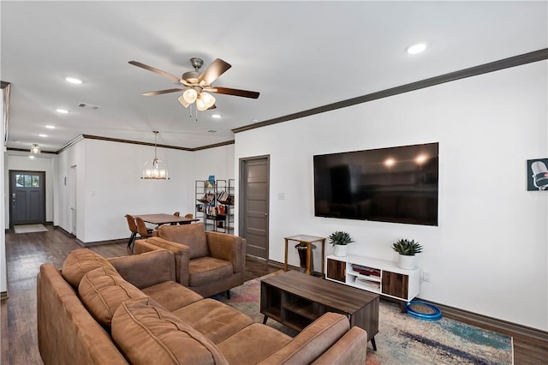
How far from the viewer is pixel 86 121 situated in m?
5.19

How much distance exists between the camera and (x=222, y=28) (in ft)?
7.31

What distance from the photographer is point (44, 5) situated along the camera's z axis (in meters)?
1.96

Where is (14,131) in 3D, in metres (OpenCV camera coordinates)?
(-5.81, -1.14, 6.12)

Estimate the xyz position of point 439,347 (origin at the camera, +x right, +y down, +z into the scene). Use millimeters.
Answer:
(1463, 1455, 2418)

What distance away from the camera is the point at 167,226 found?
3.61 metres

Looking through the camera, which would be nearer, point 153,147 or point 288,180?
point 288,180

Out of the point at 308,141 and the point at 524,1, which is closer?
the point at 524,1

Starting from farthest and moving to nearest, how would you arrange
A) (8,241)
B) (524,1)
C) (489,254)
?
(8,241) → (489,254) → (524,1)

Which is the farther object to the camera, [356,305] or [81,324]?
[356,305]

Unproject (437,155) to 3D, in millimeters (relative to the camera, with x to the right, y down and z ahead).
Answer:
(1842, -303, 3076)

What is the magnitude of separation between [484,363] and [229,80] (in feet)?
11.9

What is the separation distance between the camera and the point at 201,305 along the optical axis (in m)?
2.17

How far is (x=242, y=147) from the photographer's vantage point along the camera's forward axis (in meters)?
5.68

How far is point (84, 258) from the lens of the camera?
80.7 inches

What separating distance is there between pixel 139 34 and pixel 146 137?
490 centimetres

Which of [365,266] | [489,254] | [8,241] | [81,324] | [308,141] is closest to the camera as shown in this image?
[81,324]

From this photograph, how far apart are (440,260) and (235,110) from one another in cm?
353

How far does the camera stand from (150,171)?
6.11m

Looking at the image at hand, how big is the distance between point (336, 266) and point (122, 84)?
358 cm

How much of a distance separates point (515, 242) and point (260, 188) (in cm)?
380

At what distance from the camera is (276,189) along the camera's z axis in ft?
16.4

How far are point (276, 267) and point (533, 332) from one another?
10.7ft
